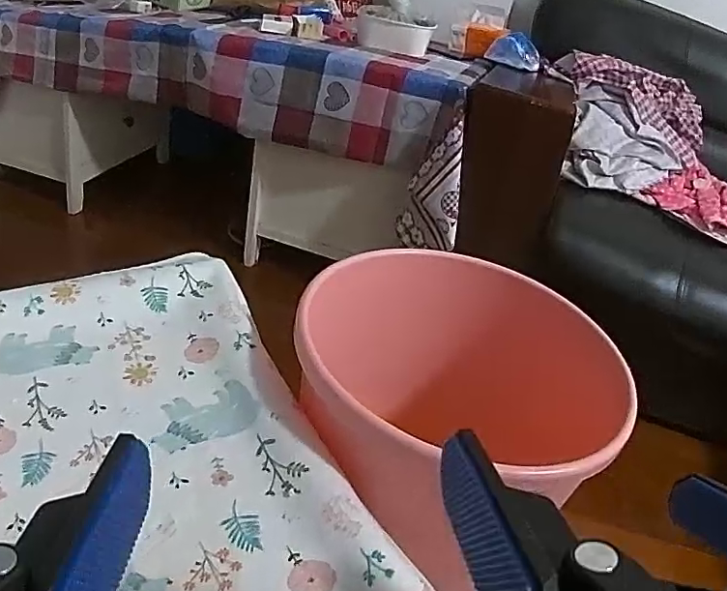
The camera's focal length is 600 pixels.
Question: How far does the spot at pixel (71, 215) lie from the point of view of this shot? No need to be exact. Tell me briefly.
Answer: The spot at pixel (71, 215) is at a depth of 142 centimetres.

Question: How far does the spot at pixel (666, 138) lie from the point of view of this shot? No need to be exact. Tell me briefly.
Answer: The spot at pixel (666, 138) is at a depth of 119 centimetres.

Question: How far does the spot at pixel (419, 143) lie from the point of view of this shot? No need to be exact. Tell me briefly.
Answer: The spot at pixel (419, 143) is at a depth of 107 centimetres.

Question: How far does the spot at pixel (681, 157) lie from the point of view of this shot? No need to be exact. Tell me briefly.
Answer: The spot at pixel (681, 157) is at a depth of 119 centimetres.

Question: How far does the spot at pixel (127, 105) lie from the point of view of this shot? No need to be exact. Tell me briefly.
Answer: The spot at pixel (127, 105) is at a depth of 149 centimetres.

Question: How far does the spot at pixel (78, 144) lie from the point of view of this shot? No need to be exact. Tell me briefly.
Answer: The spot at pixel (78, 144) is at a depth of 136 centimetres.

